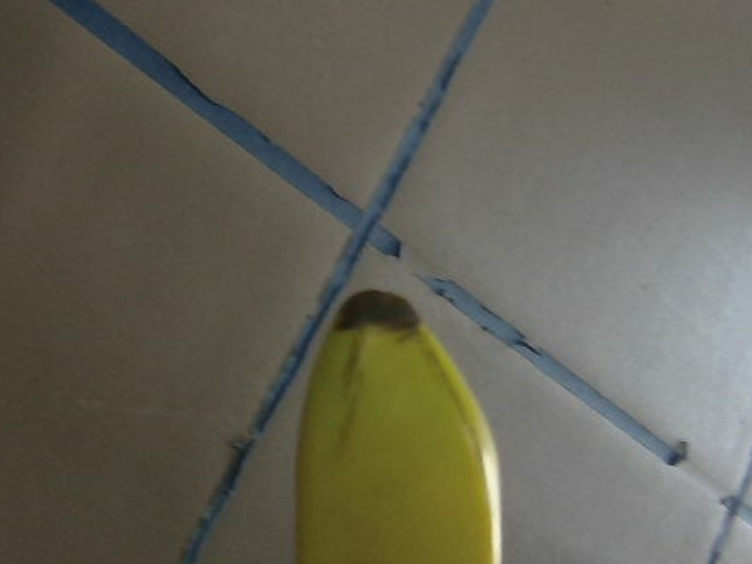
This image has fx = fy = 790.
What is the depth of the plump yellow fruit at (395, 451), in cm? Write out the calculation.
True size: about 4.3 cm
Edge pixels: (299, 451), (494, 451)
Apparent size = 494 - 299 = 195 px
Distance = focal length * true size / apparent size = 790 * 4.3 / 195 = 17.4 cm
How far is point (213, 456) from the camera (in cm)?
33.6
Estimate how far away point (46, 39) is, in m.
0.280
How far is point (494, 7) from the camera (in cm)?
39.2
